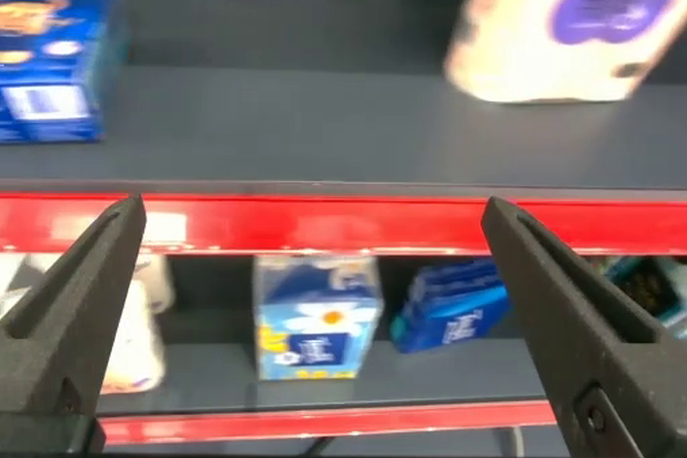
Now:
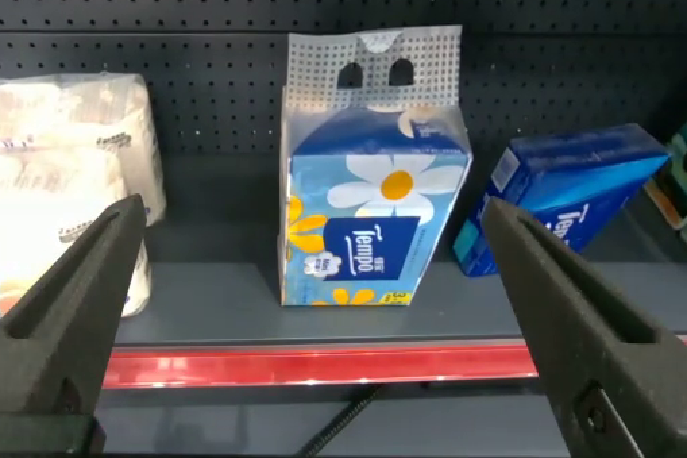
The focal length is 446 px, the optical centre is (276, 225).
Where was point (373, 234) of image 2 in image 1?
[320, 342]
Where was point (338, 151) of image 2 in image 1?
[291, 301]
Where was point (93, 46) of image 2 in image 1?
hidden
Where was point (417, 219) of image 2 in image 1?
[348, 333]
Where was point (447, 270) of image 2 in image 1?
[384, 348]
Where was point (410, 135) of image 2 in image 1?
[341, 288]
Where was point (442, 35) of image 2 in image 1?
hidden
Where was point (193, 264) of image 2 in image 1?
[195, 344]
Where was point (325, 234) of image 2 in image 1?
[287, 342]
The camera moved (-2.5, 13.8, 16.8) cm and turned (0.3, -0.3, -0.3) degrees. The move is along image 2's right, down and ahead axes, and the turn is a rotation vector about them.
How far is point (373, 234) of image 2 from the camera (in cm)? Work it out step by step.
Same point in image 1: (320, 342)
Lens distortion: small
Without the rotation = (320, 342) rotated by (-0.3, 0.3, 0.3) degrees = (322, 345)
Shift in y = 345 - 234 = 111 px
Pixels from centre = 345 - 225 = 120 px
Depth = (focal length · move down - pixels from centre · move ahead) / shift = (446 · 13.8 - 120 · 16.8) / 111 = (6154.8 - 2016) / 111 = 4138.8 / 111 = 37.3 cm
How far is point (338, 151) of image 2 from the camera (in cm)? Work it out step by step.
Same point in image 1: (291, 301)
Lens distortion: small
Without the rotation = (291, 301) rotated by (-0.3, 0.3, 0.3) degrees = (293, 304)
Shift in y = 304 - 151 = 153 px
Pixels from centre = 304 - 225 = 79 px
Depth = (focal length · move down - pixels from centre · move ahead) / shift = (446 · 13.8 - 79 · 16.8) / 153 = (6154.8 - 1327.2) / 153 = 4827.6 / 153 = 31.6 cm
